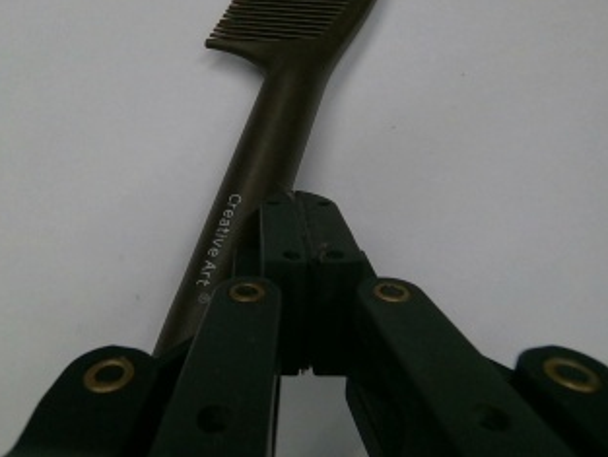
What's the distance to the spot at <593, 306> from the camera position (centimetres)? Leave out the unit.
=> 11.4
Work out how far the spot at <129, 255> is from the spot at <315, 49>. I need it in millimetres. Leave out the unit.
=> 84
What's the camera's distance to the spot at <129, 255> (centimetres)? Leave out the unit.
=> 11.8
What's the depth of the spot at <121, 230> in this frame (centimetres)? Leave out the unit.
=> 12.1
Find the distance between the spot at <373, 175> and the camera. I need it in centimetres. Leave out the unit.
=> 12.9
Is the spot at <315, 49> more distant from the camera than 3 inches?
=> yes
